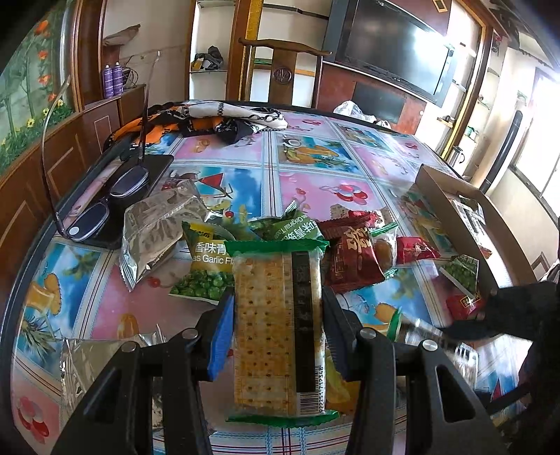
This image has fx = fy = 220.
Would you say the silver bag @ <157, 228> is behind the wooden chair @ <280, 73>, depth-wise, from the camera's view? No
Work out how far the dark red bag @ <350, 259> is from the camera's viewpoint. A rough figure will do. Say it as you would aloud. Sixteen centimetres
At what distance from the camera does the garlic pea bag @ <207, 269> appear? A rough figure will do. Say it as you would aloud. Thirteen centimetres
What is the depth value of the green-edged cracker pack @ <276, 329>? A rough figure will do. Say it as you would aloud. Ten centimetres
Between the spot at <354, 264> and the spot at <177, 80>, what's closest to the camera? The spot at <354, 264>
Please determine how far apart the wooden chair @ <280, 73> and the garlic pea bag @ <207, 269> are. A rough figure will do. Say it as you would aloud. One hundred eight centimetres
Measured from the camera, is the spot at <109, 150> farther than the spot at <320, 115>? No
